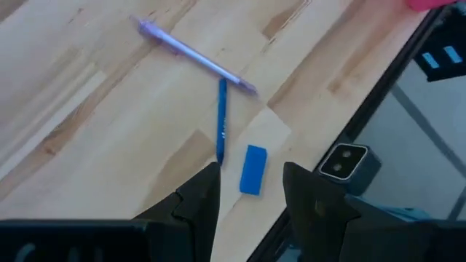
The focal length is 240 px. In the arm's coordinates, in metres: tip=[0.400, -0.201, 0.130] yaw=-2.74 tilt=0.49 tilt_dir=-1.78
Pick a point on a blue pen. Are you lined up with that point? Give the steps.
Blue pen: at (222, 83)
Where the gripper would land: (205, 157)
Offset right in the image ≈ 0.015 m
Offset up in the image ≈ 0.076 m
Image right, in the arm's axes = (cos(yaw), sin(yaw)) = (cos(-2.74), sin(-2.74)) = (-0.920, -0.391)
Image up, in the arm's axes = (-sin(yaw), cos(yaw)) = (0.391, -0.920)
Move = offset right × image right + offset up × image up = 0.015 × (-0.920, -0.391) + 0.076 × (0.391, -0.920) = (0.016, -0.076) m
Target = tip + move = (0.400, -0.201) + (0.016, -0.076) = (0.416, -0.277) m
Distance to move = √(0.016² + (-0.076)²) = 0.078 m
Lined up (within 0.02 m)? 0.078 ≥ 0.02, so no
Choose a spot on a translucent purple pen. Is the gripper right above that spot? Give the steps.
Translucent purple pen: at (149, 28)
Where the gripper would land: (205, 157)
Offset right in the image ≈ -0.056 m
Offset up in the image ≈ 0.123 m
Image right, in the arm's axes = (cos(yaw), sin(yaw)) = (cos(-2.74), sin(-2.74)) = (-0.920, -0.391)
Image up, in the arm's axes = (-sin(yaw), cos(yaw)) = (0.391, -0.920)
Move = offset right × image right + offset up × image up = -0.056 × (-0.920, -0.391) + 0.123 × (0.391, -0.920) = (0.100, -0.091) m
Target = tip + move = (0.400, -0.201) + (0.100, -0.091) = (0.500, -0.292) m
Distance to move = √(0.100² + (-0.091)²) = 0.135 m
Lined up (within 0.02 m)? 0.135 ≥ 0.02, so no
